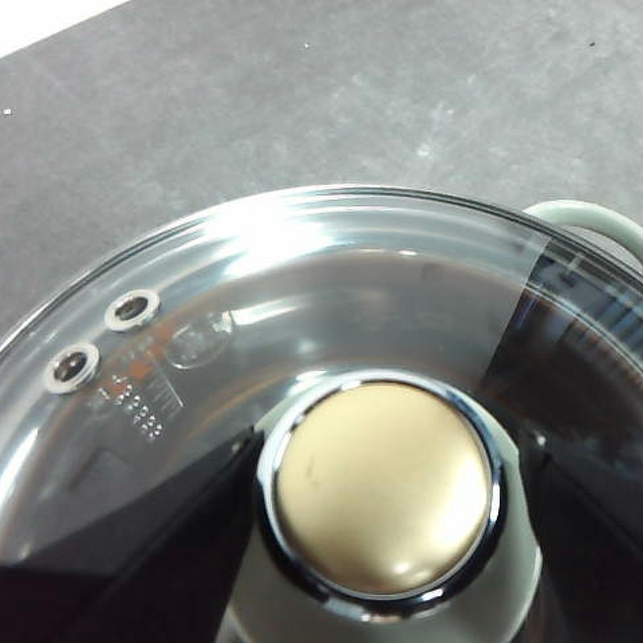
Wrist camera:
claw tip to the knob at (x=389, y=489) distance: 1.9 centimetres
